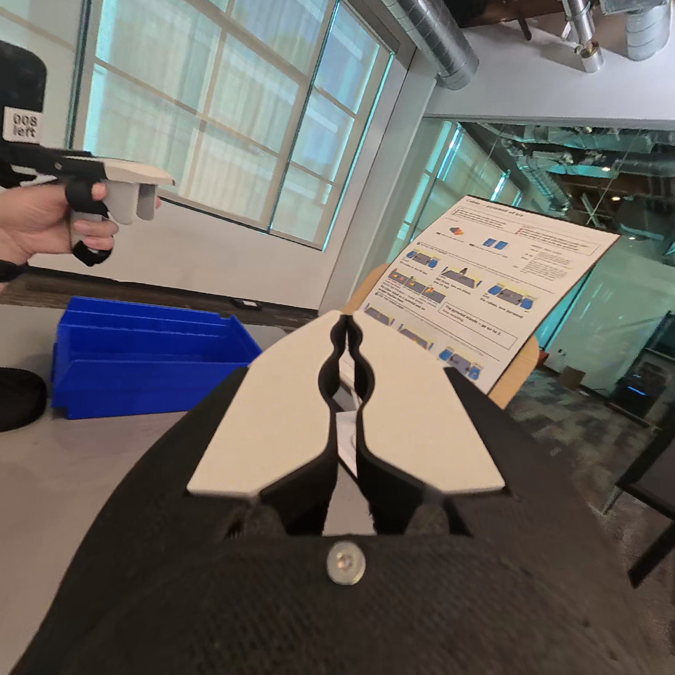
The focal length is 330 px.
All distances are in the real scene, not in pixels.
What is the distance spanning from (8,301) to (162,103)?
5.464 feet

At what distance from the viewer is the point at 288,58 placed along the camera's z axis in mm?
2733

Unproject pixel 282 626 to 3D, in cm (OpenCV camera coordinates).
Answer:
(-0.7, 3.8, 4.5)

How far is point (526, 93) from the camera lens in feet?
8.424

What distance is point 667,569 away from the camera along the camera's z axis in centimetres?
186.9

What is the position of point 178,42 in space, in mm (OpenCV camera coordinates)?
(-1098, -2055, 2310)

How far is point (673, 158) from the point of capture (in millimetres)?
3057

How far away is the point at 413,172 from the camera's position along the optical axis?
141.47 inches

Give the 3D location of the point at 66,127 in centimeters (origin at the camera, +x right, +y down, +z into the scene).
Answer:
(-174.3, -136.2, 219.1)

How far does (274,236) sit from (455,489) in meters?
3.506

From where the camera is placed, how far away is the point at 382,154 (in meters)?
3.490

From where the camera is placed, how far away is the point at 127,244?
8.703 feet

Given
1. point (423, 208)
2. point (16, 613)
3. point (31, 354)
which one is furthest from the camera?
point (423, 208)

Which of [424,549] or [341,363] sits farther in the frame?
[341,363]

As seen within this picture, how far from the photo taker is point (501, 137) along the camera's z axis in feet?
12.500

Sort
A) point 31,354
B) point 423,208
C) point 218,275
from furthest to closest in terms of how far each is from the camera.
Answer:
point 423,208 → point 218,275 → point 31,354

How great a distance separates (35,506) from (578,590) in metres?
0.484

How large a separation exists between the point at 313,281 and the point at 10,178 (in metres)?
3.579

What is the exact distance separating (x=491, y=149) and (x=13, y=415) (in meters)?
5.394

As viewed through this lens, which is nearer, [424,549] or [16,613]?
[424,549]

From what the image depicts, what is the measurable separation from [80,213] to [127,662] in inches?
17.13

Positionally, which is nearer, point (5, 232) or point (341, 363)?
point (5, 232)

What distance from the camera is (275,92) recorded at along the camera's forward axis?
2797mm
